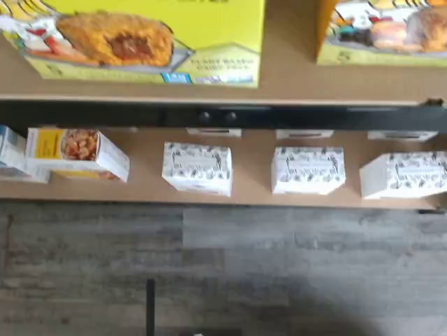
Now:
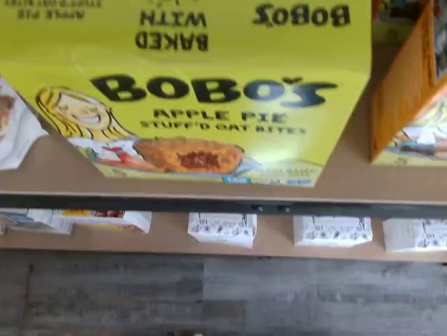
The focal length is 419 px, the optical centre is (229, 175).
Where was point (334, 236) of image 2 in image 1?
[308, 179]
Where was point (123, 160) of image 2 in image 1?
[52, 49]
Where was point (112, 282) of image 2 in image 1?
[92, 231]
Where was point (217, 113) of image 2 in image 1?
out of view
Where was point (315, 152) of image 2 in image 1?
[245, 31]
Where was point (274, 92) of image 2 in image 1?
out of view
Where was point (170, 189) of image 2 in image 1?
[110, 91]
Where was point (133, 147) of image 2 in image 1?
[56, 27]
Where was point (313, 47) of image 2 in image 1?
out of view
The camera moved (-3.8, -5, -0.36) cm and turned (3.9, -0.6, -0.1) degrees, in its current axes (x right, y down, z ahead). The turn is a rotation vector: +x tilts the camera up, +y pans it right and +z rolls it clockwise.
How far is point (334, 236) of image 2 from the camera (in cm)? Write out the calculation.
In image 1: (308, 179)
Lens distortion: small
Without the rotation = (308, 179) rotated by (-3.9, 0.6, 0.1) degrees = (313, 208)
Shift in y = 208 - 236 = -28 px
Pixels from centre = 208 - 175 = 33 px
Depth = (focal length · move down - pixels from centre · move ahead) / shift = (419 · (-5) - 33 · (-0.36)) / (-28) = (-2095 - (-11.88)) / (-28) = -2083.12 / (-28) = 74.4 cm
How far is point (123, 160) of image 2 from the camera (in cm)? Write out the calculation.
In image 1: (52, 49)
Lens distortion: small
Without the rotation = (52, 49) rotated by (-3.9, 0.6, 0.1) degrees = (60, 80)
Shift in y = 80 - 160 = -80 px
Pixels from centre = 80 - 175 = -95 px
Depth = (focal length · move down - pixels from centre · move ahead) / shift = (419 · (-5) - (-95) · (-0.36)) / (-80) = (-2095 - 34.2) / (-80) = -2129.2 / (-80) = 26.6 cm
